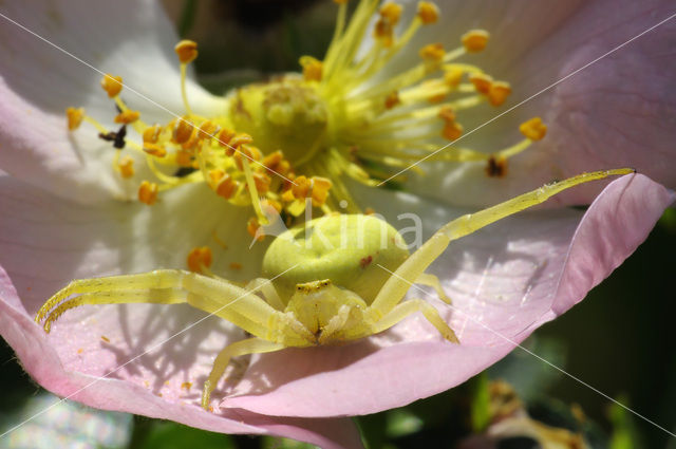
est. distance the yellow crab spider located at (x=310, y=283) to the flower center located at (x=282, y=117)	1.1 cm.
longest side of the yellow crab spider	2.4 cm.
